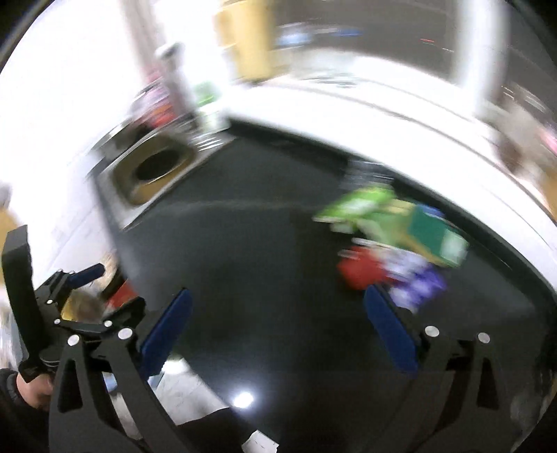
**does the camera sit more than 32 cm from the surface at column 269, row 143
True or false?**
true

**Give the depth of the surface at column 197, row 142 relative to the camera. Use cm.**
61.5 cm

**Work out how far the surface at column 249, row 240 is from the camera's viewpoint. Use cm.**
38.1 cm

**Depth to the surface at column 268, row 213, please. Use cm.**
41.1 cm

